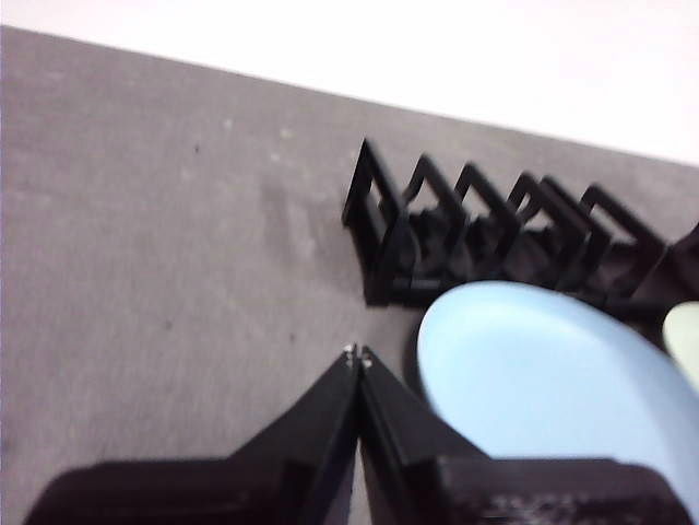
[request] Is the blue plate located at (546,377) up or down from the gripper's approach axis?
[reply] down
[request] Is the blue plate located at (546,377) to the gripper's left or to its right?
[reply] right
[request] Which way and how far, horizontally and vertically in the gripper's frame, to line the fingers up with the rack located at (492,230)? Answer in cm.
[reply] 11.8 right and 5.4 down
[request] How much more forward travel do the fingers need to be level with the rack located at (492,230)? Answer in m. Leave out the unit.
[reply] 0.305
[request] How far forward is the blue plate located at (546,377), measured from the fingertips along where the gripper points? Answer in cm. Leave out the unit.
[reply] 18.7
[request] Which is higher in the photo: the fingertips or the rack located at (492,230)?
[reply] the rack located at (492,230)
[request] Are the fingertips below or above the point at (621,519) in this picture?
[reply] above
